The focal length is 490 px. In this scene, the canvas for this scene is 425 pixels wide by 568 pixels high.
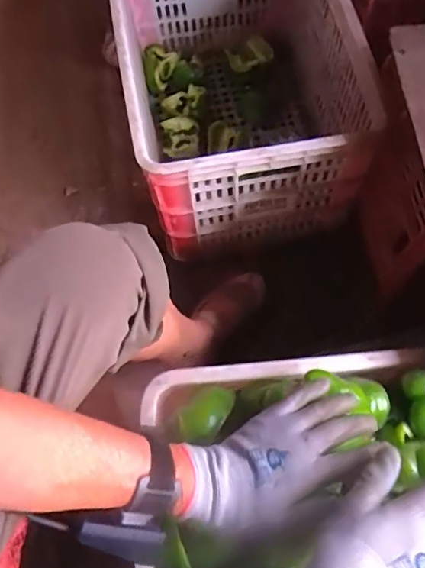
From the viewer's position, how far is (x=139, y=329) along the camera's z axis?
1.552 ft

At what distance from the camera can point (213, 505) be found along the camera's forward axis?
0.407m

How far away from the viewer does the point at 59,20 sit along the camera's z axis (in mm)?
1139

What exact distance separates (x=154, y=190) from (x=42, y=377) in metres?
0.362

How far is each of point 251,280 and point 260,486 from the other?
0.463 meters

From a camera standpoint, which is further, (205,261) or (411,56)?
(205,261)

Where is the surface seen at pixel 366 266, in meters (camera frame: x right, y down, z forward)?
(0.275, -0.032, 0.852)

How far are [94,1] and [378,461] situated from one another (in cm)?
107.6

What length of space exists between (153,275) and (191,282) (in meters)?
0.431

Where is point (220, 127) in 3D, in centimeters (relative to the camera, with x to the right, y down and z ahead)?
(1.6, -30.4, 94.6)

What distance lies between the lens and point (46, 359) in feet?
1.309

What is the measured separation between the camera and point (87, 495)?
1.170ft

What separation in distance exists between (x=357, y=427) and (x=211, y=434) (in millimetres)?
147

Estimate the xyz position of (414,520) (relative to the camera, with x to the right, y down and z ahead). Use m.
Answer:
(0.146, 0.170, 0.344)

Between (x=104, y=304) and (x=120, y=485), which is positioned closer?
(x=120, y=485)

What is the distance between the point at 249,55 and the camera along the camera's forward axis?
3.368ft

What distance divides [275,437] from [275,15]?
0.866m

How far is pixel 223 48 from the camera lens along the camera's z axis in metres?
1.053

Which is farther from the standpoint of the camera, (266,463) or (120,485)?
(266,463)

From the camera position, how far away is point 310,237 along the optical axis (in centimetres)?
86.7

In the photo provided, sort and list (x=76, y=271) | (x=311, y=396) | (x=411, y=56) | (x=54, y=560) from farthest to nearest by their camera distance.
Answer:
(x=54, y=560), (x=411, y=56), (x=311, y=396), (x=76, y=271)

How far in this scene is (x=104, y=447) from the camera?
0.368 metres

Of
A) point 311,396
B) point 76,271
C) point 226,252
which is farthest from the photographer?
point 226,252
